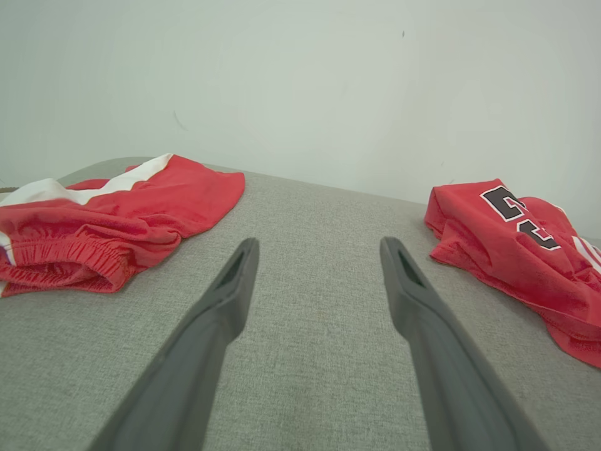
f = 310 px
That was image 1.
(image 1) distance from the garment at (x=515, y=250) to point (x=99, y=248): 12.3 inches
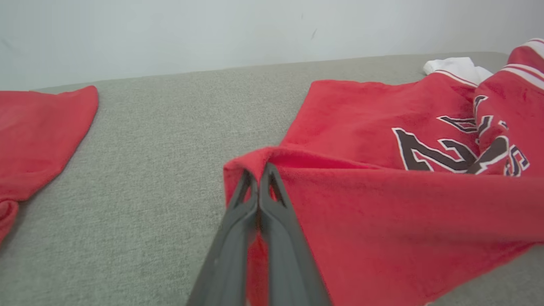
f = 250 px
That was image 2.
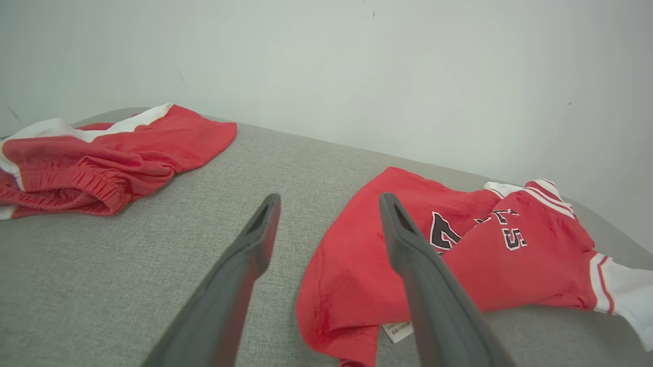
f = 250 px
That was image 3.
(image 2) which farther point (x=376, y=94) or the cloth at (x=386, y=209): point (x=376, y=94)
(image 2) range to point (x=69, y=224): 5.7 inches
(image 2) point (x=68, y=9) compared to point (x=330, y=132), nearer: point (x=330, y=132)
